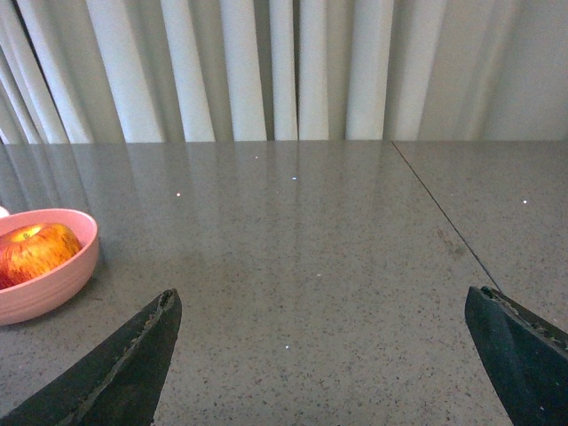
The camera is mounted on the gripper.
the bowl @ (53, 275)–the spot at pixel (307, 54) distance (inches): 21.2
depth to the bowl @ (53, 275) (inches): 11.0
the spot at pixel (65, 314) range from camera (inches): 12.5
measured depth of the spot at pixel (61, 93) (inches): 26.7
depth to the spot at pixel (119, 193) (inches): 21.0
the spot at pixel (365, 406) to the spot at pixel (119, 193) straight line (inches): 18.0
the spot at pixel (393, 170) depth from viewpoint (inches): 22.8
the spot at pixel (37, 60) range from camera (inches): 25.7
